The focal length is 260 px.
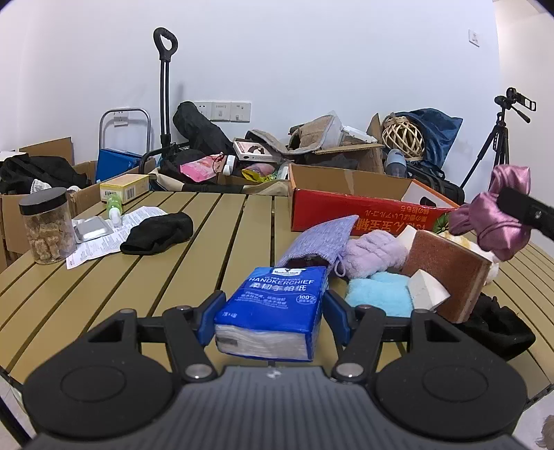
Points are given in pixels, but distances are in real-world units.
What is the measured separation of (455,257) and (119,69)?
4.681 ft

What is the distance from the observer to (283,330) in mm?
106

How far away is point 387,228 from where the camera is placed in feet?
1.375

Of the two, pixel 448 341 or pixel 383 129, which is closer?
pixel 448 341

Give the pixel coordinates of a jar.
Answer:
[47, 225]

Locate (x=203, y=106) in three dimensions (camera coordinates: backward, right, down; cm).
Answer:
(-103.3, -32.1, -56.2)

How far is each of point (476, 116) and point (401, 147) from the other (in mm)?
669

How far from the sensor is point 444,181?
841mm

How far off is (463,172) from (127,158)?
1712 mm

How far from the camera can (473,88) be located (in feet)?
3.084

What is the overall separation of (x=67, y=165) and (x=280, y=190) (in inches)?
39.12

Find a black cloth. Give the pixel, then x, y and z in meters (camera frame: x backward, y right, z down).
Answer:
(159, 233), at (-0.344, -0.164, 0.002)

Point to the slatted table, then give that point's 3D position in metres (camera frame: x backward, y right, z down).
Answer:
(145, 277), at (-0.281, -0.156, 0.054)

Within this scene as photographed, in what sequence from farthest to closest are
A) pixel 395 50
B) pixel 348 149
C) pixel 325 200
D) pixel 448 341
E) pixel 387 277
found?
pixel 395 50, pixel 348 149, pixel 325 200, pixel 387 277, pixel 448 341

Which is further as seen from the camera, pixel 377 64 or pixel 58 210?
pixel 377 64

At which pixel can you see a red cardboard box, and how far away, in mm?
(360, 204), 401 mm

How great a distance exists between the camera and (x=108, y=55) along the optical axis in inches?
33.98

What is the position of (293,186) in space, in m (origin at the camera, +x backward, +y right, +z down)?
(-0.416, 0.030, -0.075)

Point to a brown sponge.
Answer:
(446, 273)

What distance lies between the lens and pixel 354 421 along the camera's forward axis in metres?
0.041

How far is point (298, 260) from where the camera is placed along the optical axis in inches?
10.87

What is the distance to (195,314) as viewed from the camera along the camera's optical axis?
0.341 feet

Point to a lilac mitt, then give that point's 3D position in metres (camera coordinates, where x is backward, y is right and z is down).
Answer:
[321,238], at (-0.297, 0.054, 0.007)
